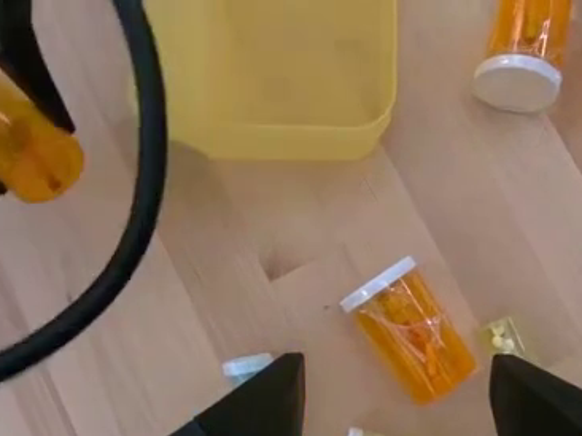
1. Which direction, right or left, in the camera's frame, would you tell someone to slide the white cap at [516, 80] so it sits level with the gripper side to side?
left
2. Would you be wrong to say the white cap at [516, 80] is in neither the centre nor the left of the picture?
no
